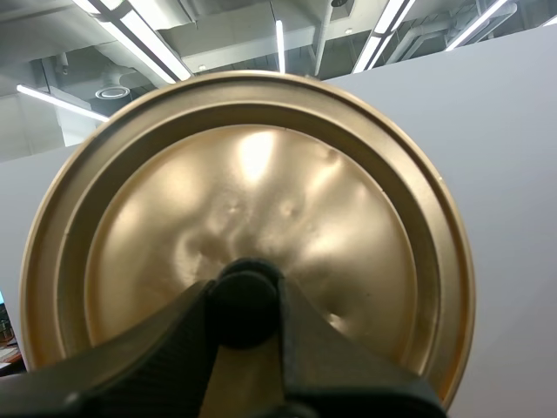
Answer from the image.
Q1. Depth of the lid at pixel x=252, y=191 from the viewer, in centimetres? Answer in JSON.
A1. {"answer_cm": 15.1}

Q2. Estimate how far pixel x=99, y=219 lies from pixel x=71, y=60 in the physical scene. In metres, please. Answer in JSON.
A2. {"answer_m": 4.776}

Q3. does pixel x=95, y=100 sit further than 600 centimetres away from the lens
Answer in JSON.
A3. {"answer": false}

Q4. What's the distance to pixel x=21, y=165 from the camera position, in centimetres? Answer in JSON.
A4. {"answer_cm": 54.2}

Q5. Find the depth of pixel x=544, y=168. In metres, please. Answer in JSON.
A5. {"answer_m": 0.515}

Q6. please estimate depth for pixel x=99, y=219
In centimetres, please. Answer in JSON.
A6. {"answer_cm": 14.9}

